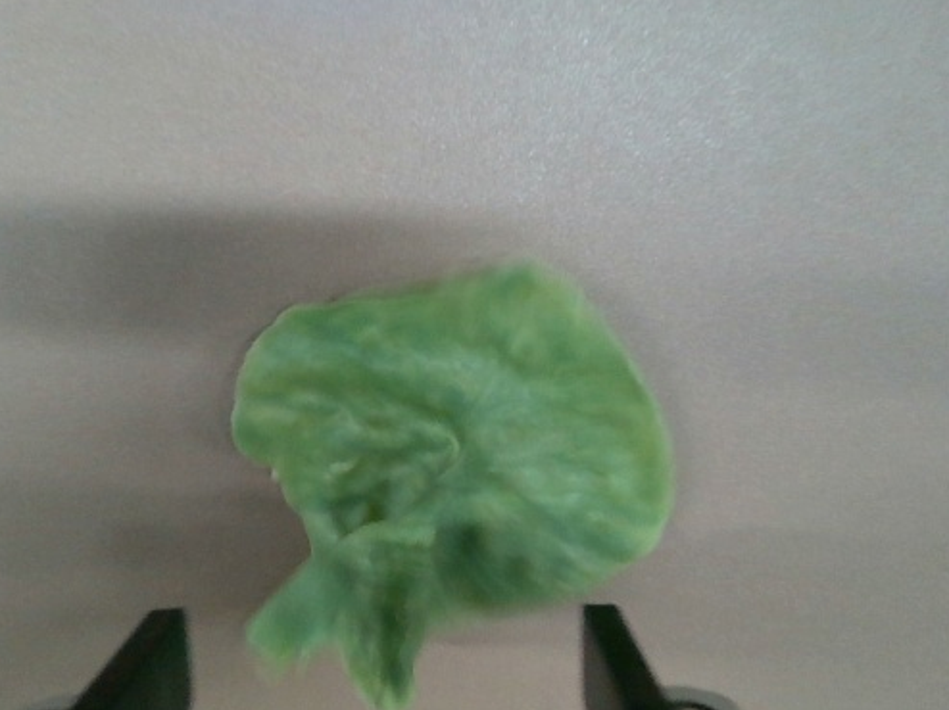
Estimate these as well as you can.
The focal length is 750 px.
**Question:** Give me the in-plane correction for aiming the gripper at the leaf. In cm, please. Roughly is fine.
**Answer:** Right: 2 centimetres, up: 4 centimetres

